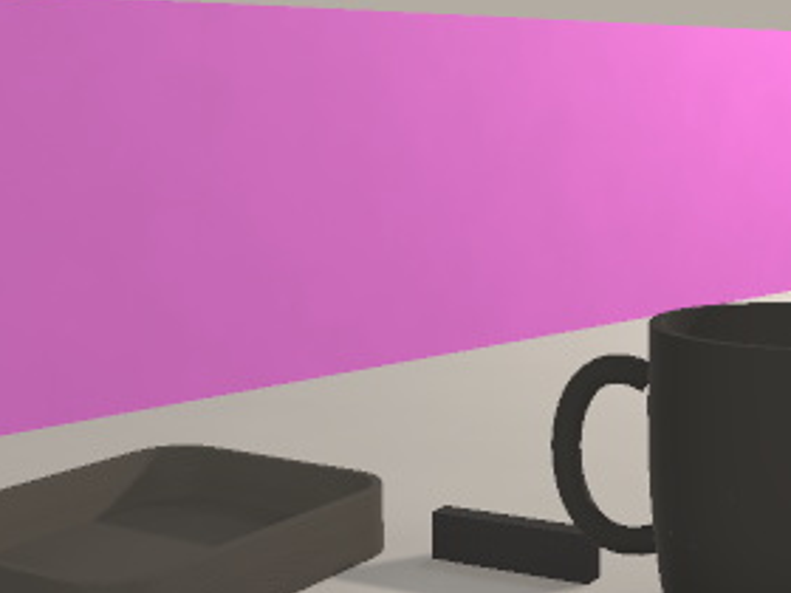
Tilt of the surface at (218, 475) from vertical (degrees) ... 0 degrees
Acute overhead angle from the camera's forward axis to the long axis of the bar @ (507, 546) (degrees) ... 58 degrees
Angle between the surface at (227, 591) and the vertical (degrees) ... 0 degrees
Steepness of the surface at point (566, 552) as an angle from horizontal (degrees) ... 90 degrees
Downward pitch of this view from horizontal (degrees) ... 8 degrees
